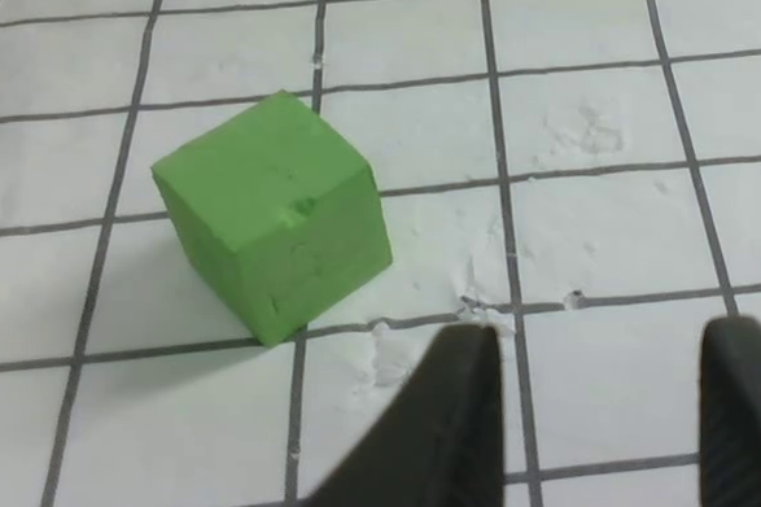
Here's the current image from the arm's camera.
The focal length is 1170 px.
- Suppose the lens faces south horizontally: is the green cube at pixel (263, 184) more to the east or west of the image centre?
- East
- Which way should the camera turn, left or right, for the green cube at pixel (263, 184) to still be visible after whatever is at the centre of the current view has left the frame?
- Left
